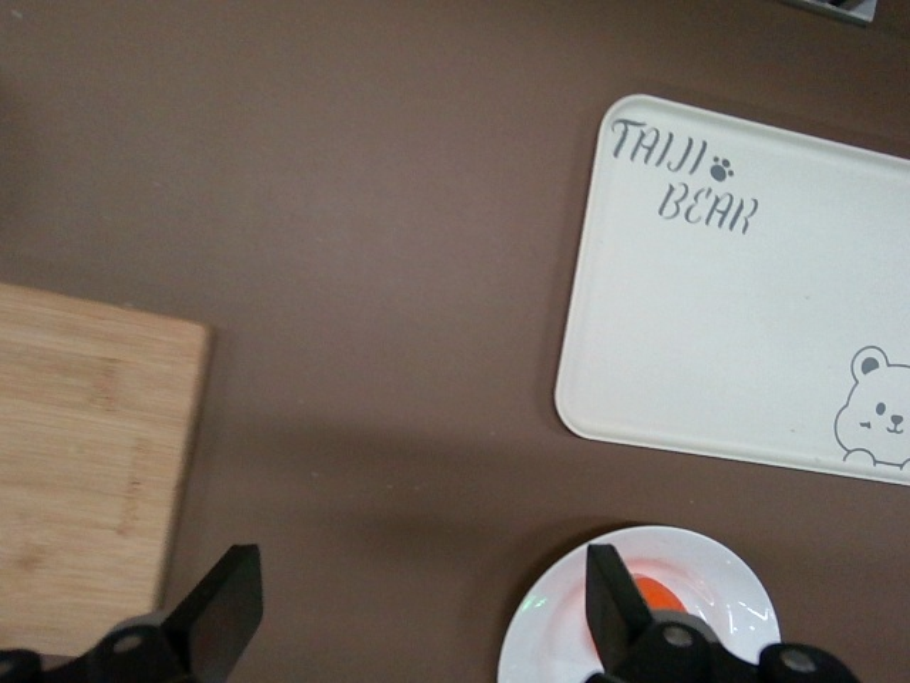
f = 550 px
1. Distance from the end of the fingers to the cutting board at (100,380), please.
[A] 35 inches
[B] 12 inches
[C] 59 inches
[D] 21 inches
B
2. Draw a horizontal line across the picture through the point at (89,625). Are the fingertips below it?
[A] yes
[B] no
B
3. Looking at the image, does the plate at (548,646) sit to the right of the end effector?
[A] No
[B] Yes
B
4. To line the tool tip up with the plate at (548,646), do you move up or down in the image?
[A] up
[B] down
B
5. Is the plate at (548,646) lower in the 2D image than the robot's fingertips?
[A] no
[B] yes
B
